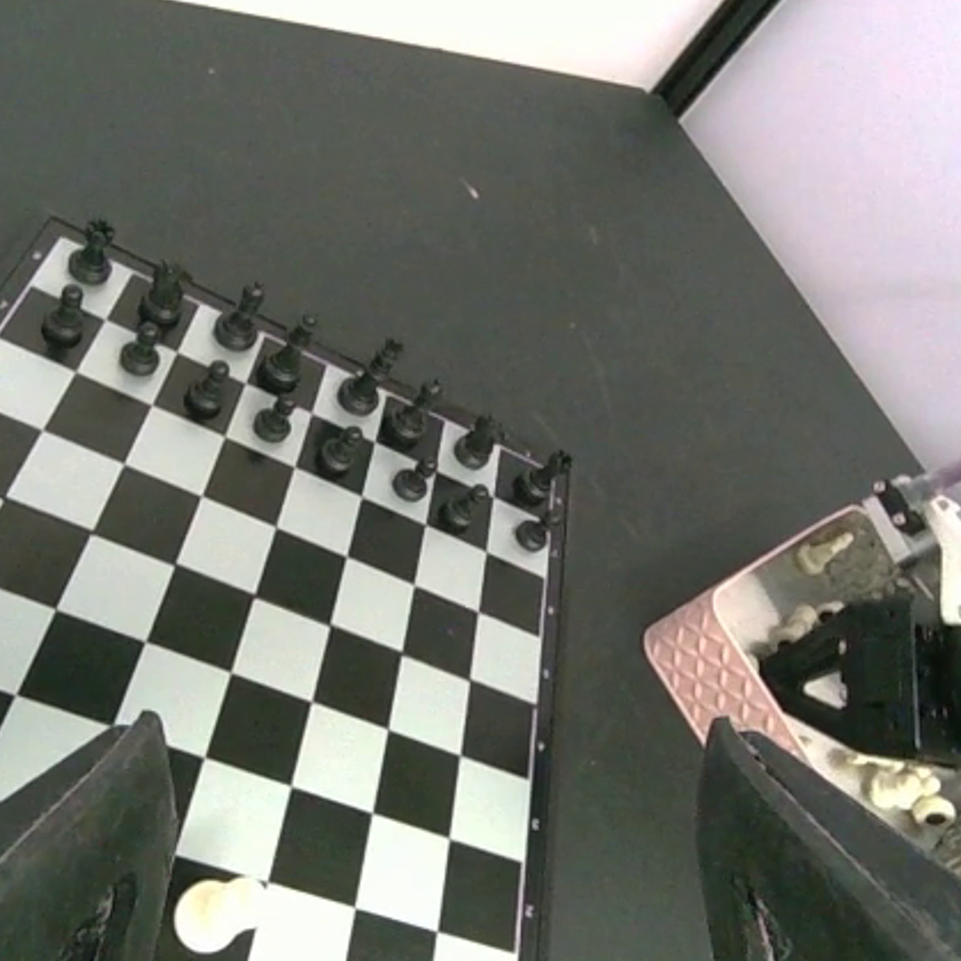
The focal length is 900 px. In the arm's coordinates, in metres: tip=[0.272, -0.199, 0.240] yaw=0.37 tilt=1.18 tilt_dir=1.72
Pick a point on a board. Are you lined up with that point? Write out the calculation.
Board: pixel (65, 558)
Spot straight below the gripper: below the image
Gap right in the image ≈ -0.036 m
Gap up in the image ≈ 0.134 m
Image right, in the arm's axes = (cos(yaw), sin(yaw)) = (cos(0.37), sin(0.37)) = (0.932, 0.362)
Image up, in the arm's axes = (-sin(yaw), cos(yaw)) = (-0.362, 0.932)
Move = gap right × image right + gap up × image up = -0.036 × (0.932, 0.362) + 0.134 × (-0.362, 0.932) = (-0.082, 0.112) m
New position = tip + move = (0.272, -0.199) + (-0.082, 0.112) = (0.190, -0.087) m
Length of the move = √((-0.082)² + 0.112²) = 0.139 m
Lined up (within 0.02 m)? 0.139 ≥ 0.02, so no
